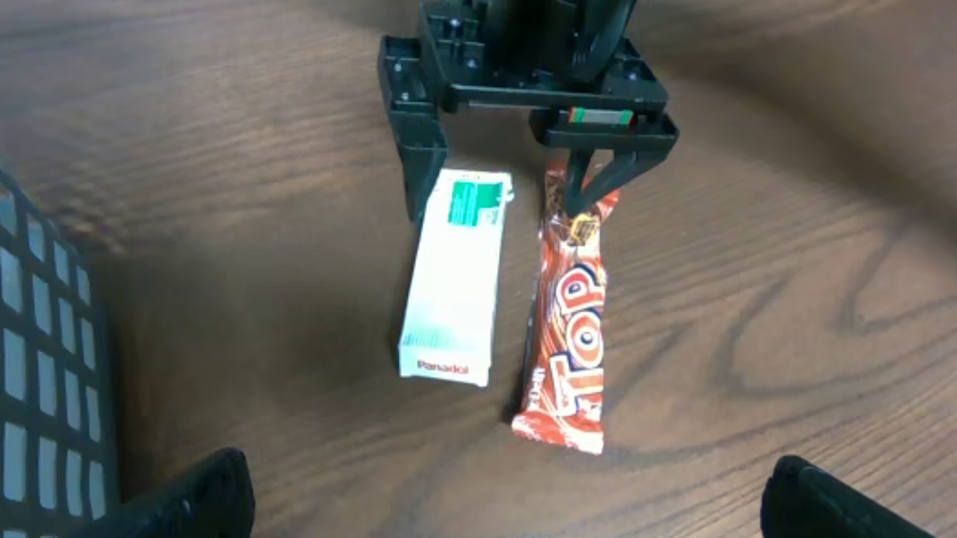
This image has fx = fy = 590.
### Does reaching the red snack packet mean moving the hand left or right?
Right

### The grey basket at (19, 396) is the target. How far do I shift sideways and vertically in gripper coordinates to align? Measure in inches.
Left 7.0 inches; down 2.3 inches

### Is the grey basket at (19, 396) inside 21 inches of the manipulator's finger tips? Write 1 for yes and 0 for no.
1

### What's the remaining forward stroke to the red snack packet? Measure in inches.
7.5 inches

